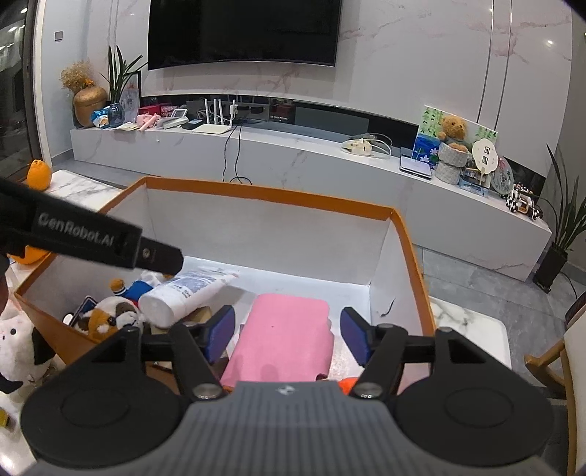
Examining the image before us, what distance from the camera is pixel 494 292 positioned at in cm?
102.2

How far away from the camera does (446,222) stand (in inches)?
44.37

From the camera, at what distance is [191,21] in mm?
1078

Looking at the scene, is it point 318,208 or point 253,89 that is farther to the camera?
point 253,89

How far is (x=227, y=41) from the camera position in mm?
1123

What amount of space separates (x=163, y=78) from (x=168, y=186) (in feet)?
5.578

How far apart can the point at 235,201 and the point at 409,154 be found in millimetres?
1255

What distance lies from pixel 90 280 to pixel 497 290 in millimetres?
1439

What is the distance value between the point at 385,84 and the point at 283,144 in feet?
1.947

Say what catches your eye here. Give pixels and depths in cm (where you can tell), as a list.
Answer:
- pink folded cloth (286, 337)
- brown-and-white plush toy (106, 319)
- orange fruit toy (39, 174)
- orange-rimmed white box (271, 198): 27.1 cm
- white plush animal (18, 348)

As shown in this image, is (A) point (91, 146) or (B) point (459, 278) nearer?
(B) point (459, 278)

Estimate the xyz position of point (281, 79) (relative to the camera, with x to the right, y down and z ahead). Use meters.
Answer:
(-0.079, -0.868, 1.247)

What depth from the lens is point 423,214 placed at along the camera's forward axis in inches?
45.30

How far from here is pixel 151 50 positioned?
1.229m

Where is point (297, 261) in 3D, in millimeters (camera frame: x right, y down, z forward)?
(1, 20, 309)

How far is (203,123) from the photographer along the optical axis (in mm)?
1413

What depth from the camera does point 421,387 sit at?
0.179 ft
